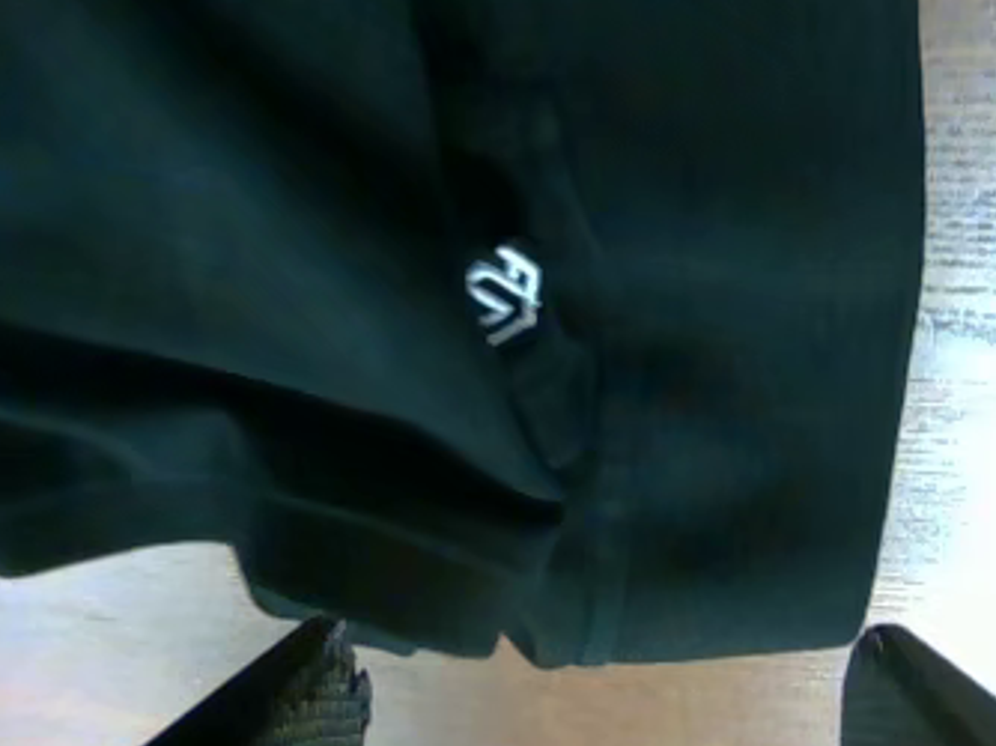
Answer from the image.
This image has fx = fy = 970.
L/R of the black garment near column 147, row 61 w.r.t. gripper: left
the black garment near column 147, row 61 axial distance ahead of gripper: 6 centimetres
